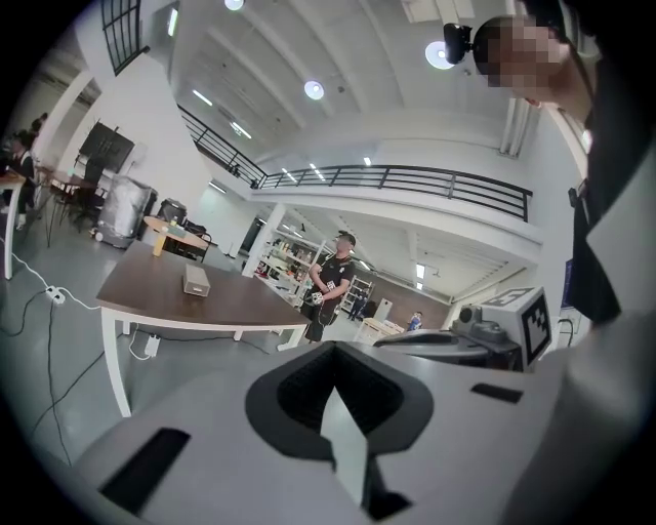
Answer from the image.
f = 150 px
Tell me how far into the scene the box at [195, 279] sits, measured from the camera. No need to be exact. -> Roughly 0.6 meters.
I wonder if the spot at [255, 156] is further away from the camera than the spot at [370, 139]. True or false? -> True.
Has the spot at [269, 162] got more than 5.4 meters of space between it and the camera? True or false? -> True.
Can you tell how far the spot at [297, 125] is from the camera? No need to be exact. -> Roughly 4.9 meters.
